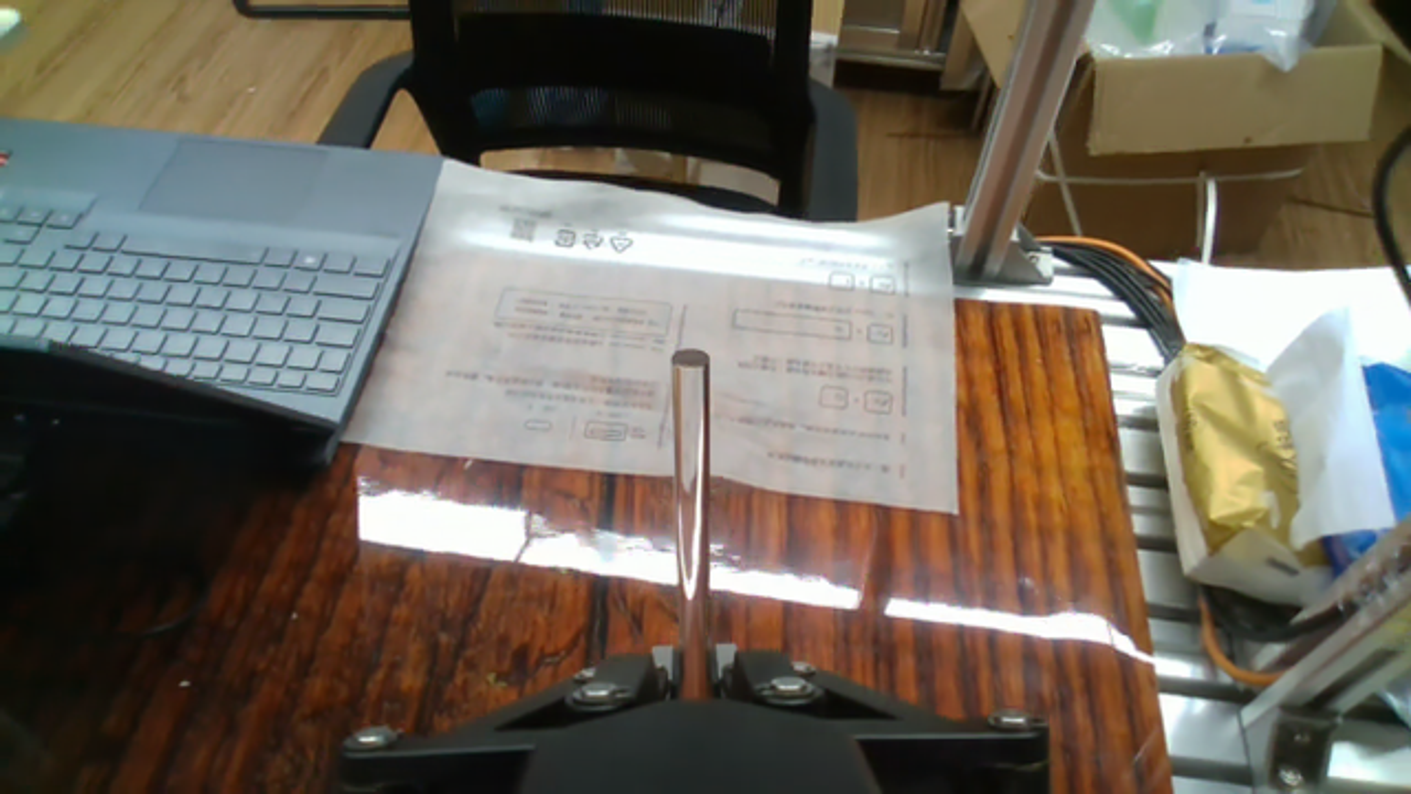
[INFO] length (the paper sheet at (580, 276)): 33.9 centimeters
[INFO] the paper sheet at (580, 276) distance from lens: 63.3 centimeters
